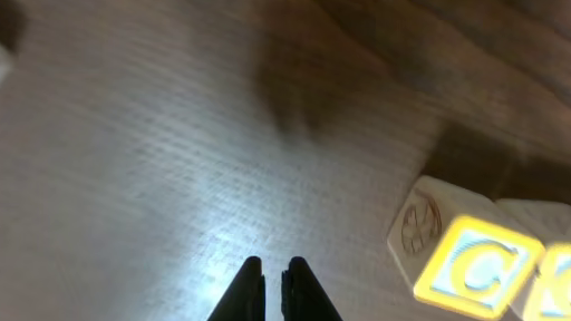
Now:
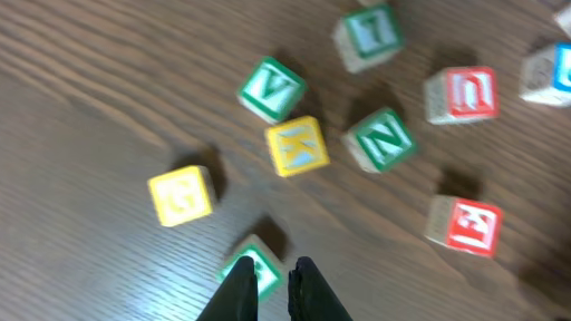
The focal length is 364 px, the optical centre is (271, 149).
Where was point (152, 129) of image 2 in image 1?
out of view
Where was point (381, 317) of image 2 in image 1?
[222, 148]
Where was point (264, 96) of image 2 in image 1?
out of view
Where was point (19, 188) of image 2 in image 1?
out of view
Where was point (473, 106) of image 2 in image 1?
out of view
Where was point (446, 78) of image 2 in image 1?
out of view
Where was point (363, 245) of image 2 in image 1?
[169, 7]
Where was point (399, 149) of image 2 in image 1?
out of view
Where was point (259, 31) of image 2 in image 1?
out of view
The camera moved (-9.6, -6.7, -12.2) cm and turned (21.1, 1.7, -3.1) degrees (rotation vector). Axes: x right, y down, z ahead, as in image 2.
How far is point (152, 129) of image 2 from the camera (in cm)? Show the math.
In image 1: out of view, so can't triangulate
Estimated depth ~ 24.8 cm
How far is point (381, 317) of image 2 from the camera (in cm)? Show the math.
In image 1: (222, 148)
Lens distortion: small
Corrected for the turn = (222, 148) rotated by (-21.1, -1.7, 3.1) degrees = (203, 285)
Disparity in x = 203 - 381 = -178 px
Pixels from centre = 203 - 271 = -68 px
Depth = (focal length * move right - pixels from centre * move ahead) / disparity = (364 * (-9.6) - (-68) * (-12.2)) / (-178) = (-3494.4 - 829.6) / (-178) = -4324 / (-178) = 24.3 cm
